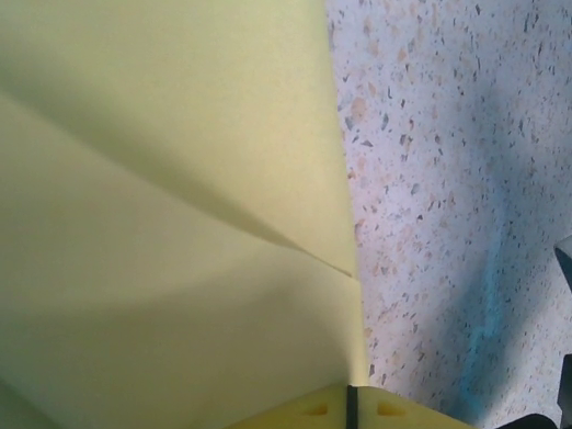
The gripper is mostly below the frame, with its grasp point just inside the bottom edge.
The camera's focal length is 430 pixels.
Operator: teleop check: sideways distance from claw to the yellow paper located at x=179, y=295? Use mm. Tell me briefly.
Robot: Roughly 25 mm to the left for the yellow paper.
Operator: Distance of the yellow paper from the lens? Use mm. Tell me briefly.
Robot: 61 mm or so.
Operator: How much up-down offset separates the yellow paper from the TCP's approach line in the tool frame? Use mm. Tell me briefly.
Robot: 40 mm up relative to the gripper axis.
